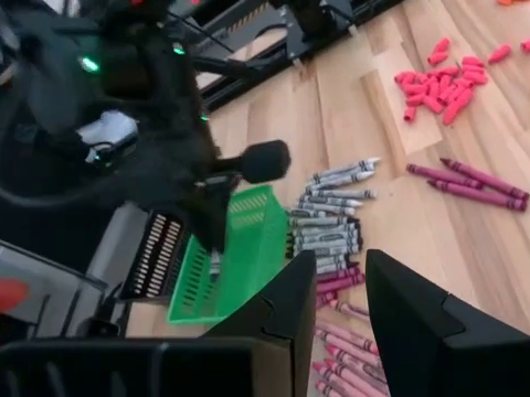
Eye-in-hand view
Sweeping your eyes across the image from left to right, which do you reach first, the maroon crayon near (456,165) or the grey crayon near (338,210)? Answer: the grey crayon
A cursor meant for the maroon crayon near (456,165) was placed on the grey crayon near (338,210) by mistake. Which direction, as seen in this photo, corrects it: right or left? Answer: right
